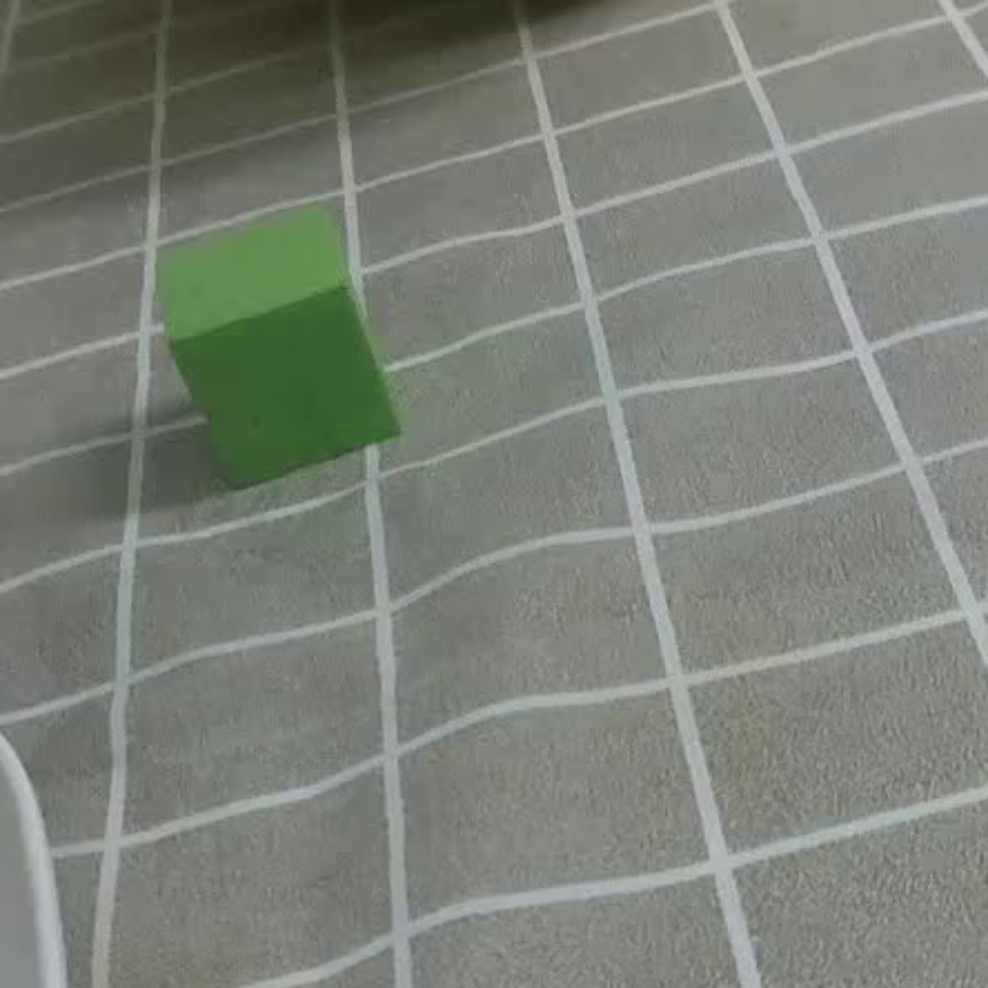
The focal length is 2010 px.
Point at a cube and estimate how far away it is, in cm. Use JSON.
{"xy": [265, 323], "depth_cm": 37.7}
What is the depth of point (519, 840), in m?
0.309
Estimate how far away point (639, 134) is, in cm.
46.6
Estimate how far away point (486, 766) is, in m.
0.322
